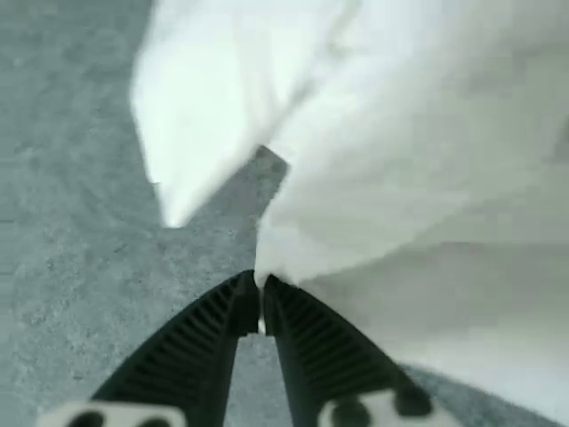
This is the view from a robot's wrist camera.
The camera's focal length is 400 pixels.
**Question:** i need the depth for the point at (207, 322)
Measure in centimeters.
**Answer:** 10.6 cm.

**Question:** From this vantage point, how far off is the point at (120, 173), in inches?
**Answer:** 8.6 in.

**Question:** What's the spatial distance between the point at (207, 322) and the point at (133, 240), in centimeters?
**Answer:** 13.2 cm.

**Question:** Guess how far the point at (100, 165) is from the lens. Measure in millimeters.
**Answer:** 225 mm.

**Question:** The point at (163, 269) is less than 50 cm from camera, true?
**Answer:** Yes.

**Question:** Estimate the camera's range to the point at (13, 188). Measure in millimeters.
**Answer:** 262 mm.

